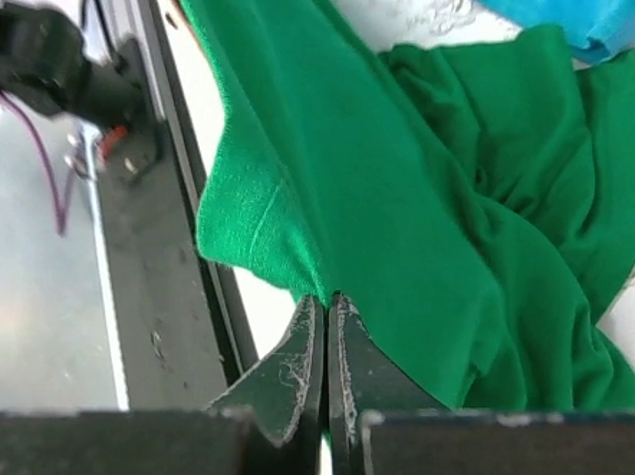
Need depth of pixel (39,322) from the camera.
Pixel (39,322) sits about 0.626 meters away.
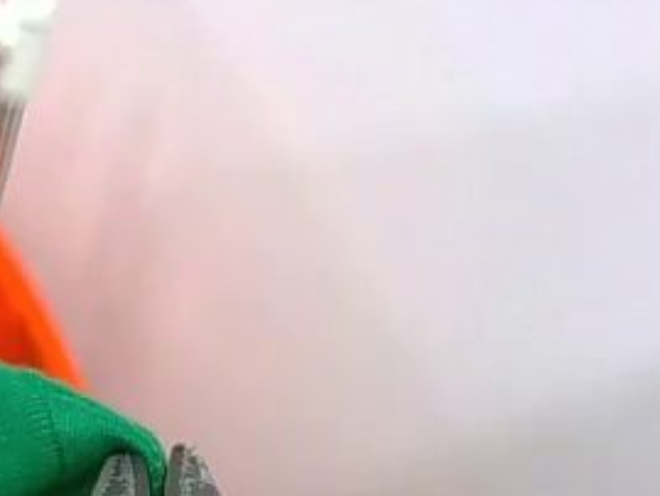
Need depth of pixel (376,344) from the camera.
Pixel (376,344) sits about 0.695 meters away.
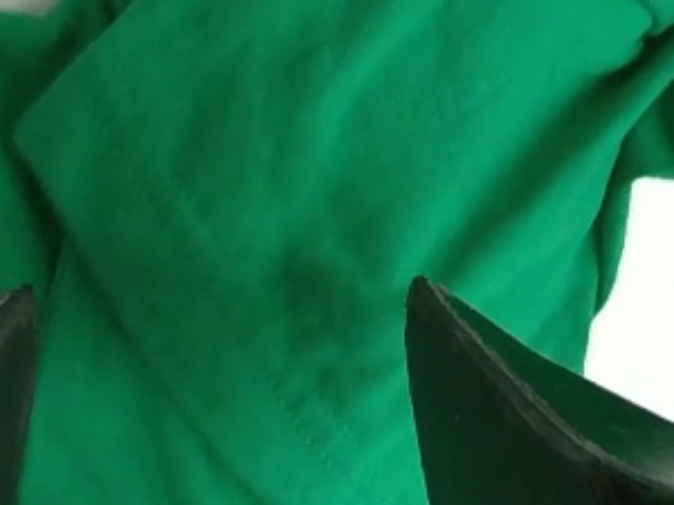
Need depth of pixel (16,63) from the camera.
Pixel (16,63) sits about 0.157 meters away.
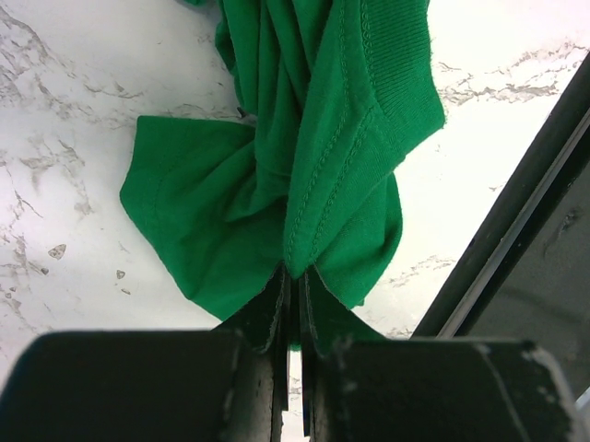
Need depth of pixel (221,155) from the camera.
Pixel (221,155) sits about 0.169 meters away.
